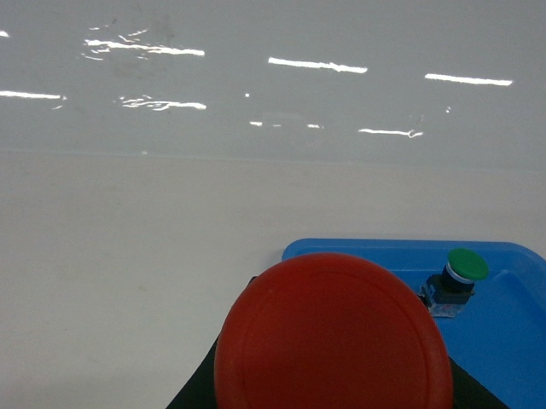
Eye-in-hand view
(1) At what distance from the camera does the red domed plastic push-button seen at (333, 336) appear?
(A) 28 millimeters (B) 67 millimeters (C) 18 millimeters (D) 43 millimeters
Solution: B
(2) Can you tell how far the point at (24, 157) is from the camera?
(A) 236 millimeters (B) 487 millimeters
Solution: B
(3) is the point at (515, 204) nearer to camera compared to the point at (497, 322)
(A) No (B) Yes
Solution: A
(4) At what distance from the camera does the point at (128, 141) appear?
(A) 523 millimeters (B) 357 millimeters
Solution: A
(5) I'd like the distance from the camera to the point at (140, 104).
(A) 2023 millimeters (B) 1278 millimeters (C) 807 millimeters (D) 510 millimeters
Solution: D
(6) Quick check: how far is the red domed plastic push-button seen at (333, 336) from the point at (24, 157)?
(A) 572 millimeters (B) 299 millimeters
Solution: A
(7) How far is the point at (515, 204) from the point at (497, 322)?
(A) 178 millimeters (B) 280 millimeters
Solution: B
